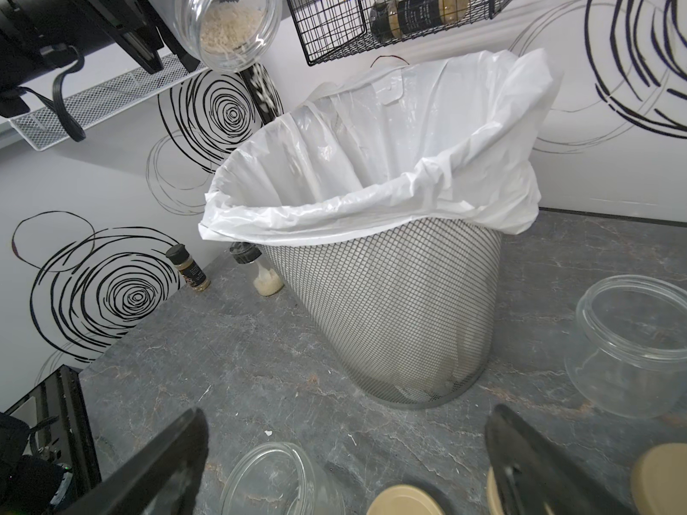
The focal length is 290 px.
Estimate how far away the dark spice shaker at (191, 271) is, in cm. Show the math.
Physical size ~ 11.3 cm
Edges: (171, 247), (205, 288)
Apparent size = sqrt((205 - 171)**2 + (288 - 247)**2) = 53 px
Distance from the camera = focal length * physical size / apparent size = 290 * 11.3 / 53 = 61.8 cm
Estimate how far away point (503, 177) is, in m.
0.171
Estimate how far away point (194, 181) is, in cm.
75.2
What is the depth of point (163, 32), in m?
0.244
